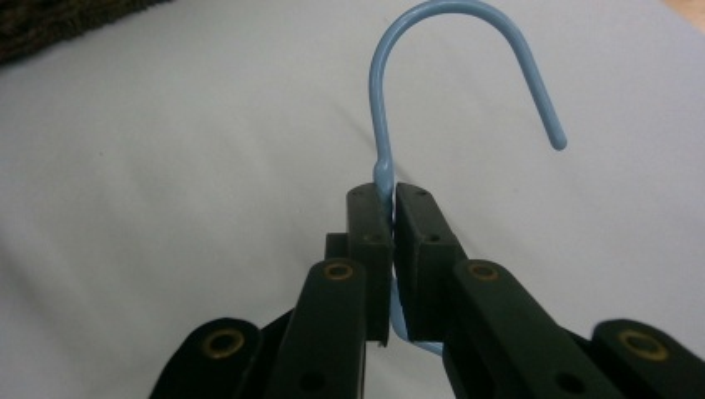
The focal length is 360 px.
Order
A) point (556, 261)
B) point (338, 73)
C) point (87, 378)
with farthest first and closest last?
point (338, 73)
point (556, 261)
point (87, 378)

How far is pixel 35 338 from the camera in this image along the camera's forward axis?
14.9 centimetres

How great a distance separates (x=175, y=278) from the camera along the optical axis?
159 millimetres

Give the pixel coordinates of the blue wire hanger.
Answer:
[391, 177]

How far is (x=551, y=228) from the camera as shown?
0.17m

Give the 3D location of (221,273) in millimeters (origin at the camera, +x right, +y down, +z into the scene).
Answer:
(-58, 33, 161)

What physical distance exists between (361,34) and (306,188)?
9.8 cm

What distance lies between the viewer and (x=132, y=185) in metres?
0.17

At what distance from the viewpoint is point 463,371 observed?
6.6 centimetres

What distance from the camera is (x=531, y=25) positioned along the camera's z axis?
21.4cm

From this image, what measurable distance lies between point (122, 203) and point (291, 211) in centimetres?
7.9

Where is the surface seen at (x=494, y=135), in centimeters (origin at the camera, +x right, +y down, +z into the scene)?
(7.5, -3.3, 19.0)

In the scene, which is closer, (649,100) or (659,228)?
(659,228)

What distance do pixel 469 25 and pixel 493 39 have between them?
1.6cm

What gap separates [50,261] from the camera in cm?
15.8

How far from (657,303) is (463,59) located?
15.5 centimetres

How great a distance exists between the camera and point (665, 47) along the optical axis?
214 millimetres

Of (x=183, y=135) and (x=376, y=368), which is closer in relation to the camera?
(x=376, y=368)
